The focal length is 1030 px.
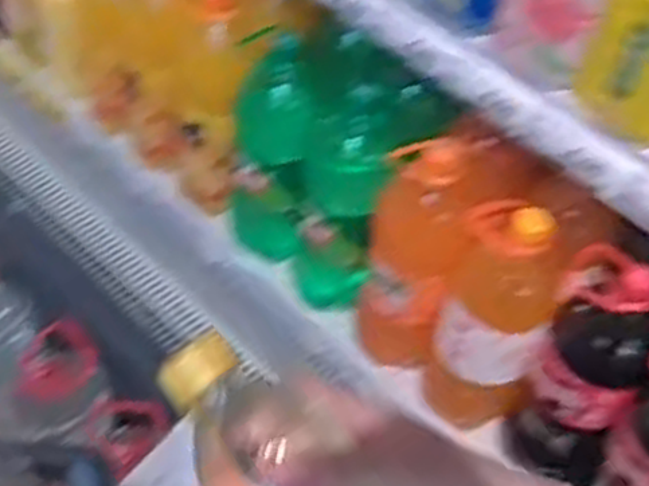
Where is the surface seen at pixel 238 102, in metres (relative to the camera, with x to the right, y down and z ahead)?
(-0.094, -0.154, 1.133)

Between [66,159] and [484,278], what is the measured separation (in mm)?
698

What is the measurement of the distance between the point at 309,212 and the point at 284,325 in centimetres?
17.8

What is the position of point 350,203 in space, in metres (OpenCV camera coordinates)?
(0.027, -0.042, 1.098)

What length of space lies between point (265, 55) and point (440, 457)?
762 mm

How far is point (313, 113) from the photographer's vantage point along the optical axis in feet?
3.61

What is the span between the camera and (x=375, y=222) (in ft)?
3.54

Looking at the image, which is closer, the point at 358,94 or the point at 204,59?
the point at 358,94

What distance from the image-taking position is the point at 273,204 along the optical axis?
1170 millimetres

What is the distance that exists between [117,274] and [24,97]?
331 mm

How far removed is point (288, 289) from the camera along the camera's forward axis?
1.26m

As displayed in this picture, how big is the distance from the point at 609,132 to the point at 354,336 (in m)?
0.43

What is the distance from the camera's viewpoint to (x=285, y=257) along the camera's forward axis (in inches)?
51.30

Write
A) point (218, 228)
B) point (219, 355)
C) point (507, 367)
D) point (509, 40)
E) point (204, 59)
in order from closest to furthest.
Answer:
point (219, 355)
point (509, 40)
point (507, 367)
point (204, 59)
point (218, 228)

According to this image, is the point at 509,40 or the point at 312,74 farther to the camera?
the point at 312,74

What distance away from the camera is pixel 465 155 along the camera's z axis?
0.99 meters

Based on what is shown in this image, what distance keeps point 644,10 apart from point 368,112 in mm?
331

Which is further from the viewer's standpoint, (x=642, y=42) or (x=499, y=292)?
(x=499, y=292)

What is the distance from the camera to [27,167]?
1.43 meters

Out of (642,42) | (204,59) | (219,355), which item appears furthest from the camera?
(204,59)

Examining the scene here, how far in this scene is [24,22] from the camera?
140.0 centimetres

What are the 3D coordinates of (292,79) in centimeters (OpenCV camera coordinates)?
(-3.4, -17.3, 109.7)

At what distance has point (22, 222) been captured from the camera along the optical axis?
1341 mm
